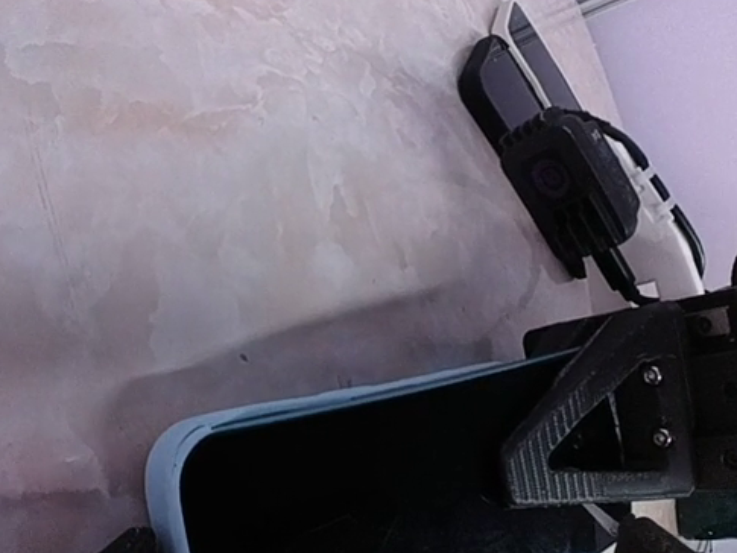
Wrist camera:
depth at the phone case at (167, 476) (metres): 0.094
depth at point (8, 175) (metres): 0.095
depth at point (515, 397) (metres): 0.143
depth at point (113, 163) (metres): 0.116
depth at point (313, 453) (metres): 0.110
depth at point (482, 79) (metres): 0.257
